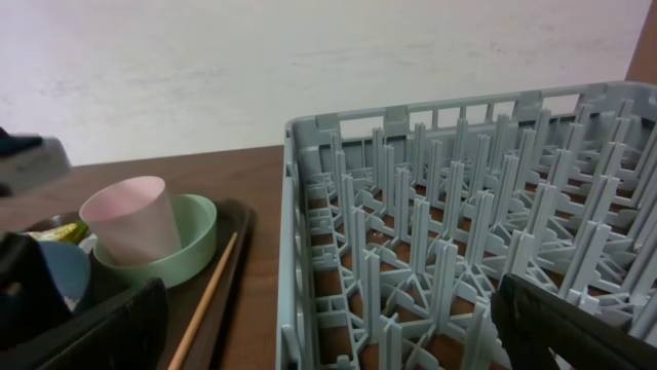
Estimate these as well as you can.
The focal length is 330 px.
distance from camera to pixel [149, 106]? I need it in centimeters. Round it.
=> Estimated at 58 cm.
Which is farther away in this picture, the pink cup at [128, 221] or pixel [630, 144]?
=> Pixel [630, 144] is more distant.
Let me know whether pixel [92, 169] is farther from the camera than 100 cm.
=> No.
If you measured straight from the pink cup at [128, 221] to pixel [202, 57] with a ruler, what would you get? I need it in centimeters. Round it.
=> I'd say 35 cm.
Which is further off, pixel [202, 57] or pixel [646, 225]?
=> I think pixel [202, 57].
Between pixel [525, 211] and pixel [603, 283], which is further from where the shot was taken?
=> Pixel [525, 211], I'd say.
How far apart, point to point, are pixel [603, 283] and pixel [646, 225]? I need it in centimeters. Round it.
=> Around 7 cm, point to point.
